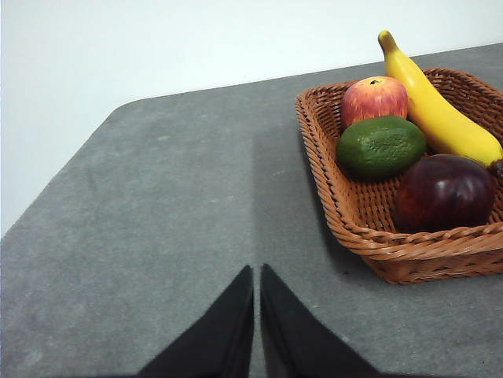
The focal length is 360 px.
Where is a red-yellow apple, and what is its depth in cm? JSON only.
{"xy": [373, 98], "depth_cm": 35.6}
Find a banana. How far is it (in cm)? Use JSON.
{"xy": [436, 110], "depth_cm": 35.3}
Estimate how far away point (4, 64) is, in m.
0.671
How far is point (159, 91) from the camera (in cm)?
70.6
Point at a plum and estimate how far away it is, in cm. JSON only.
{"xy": [444, 193], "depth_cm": 23.6}
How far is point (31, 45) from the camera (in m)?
0.657
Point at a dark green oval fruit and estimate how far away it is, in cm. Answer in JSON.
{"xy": [381, 145], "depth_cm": 31.2}
